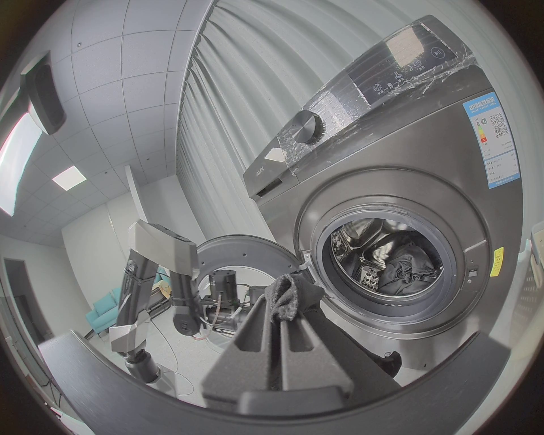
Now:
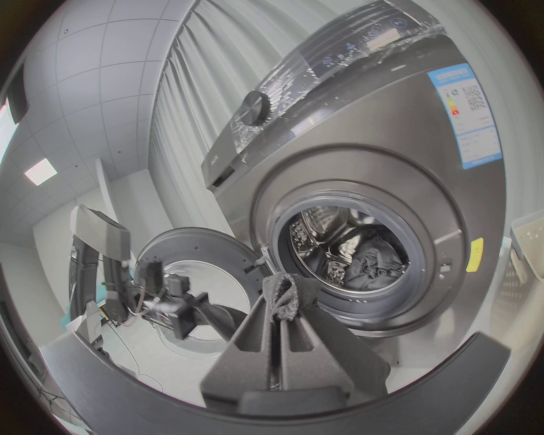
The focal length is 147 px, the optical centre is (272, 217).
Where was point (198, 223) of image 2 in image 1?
[227, 227]
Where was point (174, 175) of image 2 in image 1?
[204, 181]
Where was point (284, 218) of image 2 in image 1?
[331, 228]
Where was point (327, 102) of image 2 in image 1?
[377, 127]
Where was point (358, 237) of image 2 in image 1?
[391, 243]
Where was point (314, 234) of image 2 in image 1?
[349, 239]
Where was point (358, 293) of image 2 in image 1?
[393, 297]
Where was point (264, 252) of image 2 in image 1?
[307, 258]
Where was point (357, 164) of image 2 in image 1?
[402, 182]
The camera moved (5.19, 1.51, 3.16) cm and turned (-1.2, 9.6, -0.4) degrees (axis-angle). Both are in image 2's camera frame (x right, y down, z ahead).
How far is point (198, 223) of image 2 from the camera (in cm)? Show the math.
Match in image 1: (227, 227)
Lens distortion: too large to triangulate
Estimated depth ≈ 204.8 cm
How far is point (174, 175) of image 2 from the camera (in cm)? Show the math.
Match in image 1: (204, 181)
Lens distortion: too large to triangulate
Estimated depth ≈ 203.8 cm
